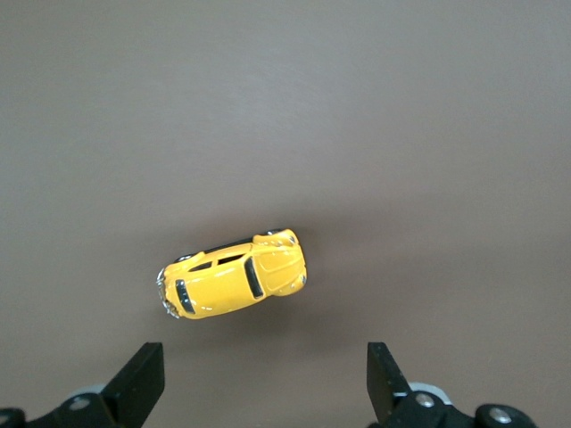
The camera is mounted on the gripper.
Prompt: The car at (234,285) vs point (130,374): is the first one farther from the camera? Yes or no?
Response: Yes

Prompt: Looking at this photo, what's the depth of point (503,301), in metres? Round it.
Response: 0.28m.

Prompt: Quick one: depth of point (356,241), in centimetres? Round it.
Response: Close to 27cm.

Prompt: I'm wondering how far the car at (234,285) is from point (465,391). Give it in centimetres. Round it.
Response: I'd say 22cm.

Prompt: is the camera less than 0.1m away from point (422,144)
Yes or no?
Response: No

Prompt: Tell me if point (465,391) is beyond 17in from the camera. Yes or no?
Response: No

